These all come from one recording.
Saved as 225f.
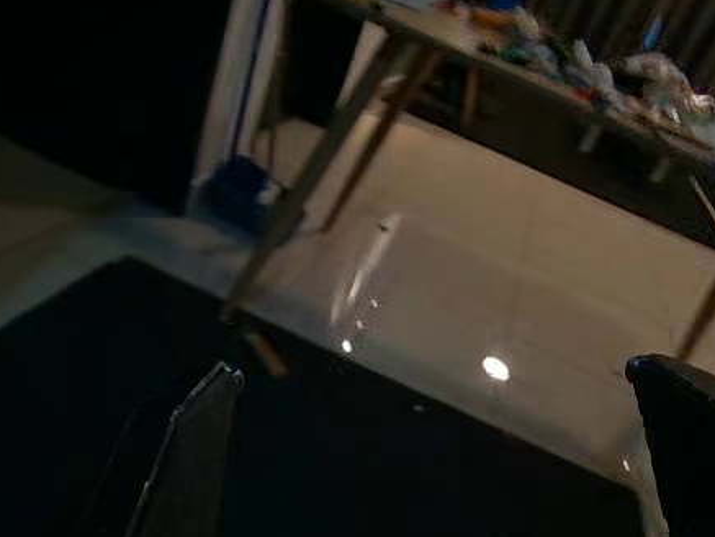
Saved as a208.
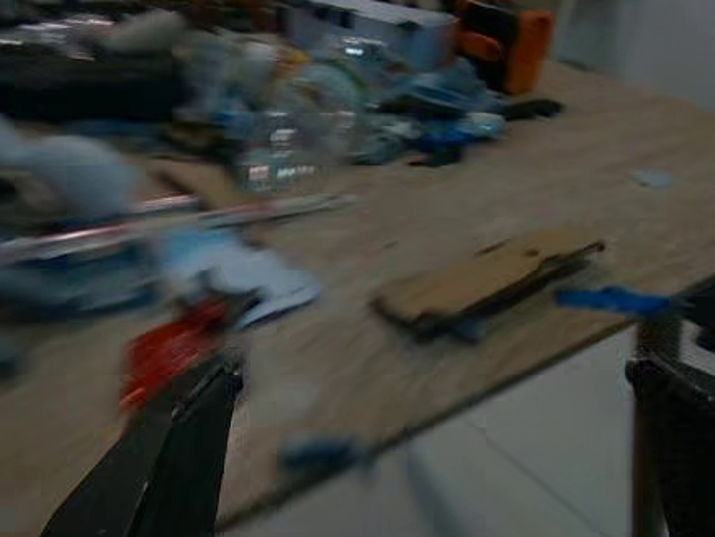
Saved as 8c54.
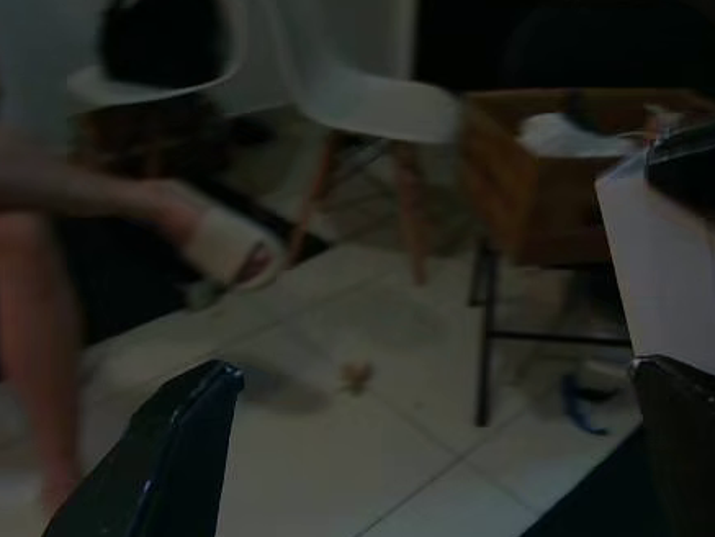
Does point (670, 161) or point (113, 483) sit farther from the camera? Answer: point (670, 161)
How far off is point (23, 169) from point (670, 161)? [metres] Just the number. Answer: 0.91
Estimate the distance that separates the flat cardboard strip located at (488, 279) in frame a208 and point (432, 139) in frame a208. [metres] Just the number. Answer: 0.20
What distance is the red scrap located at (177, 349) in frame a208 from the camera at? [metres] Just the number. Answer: 0.29
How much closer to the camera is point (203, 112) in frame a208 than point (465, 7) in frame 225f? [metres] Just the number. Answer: 1.03
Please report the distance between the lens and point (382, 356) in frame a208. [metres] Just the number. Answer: 0.30
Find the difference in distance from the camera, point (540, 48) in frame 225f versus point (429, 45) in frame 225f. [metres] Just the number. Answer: 0.23
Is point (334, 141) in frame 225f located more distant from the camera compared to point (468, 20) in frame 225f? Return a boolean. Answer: false
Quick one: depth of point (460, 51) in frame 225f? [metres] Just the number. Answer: 1.09
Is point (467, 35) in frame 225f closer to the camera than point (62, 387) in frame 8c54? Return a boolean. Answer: false
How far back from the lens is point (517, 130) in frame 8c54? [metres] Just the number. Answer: 1.14
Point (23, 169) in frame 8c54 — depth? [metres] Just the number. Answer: 0.89
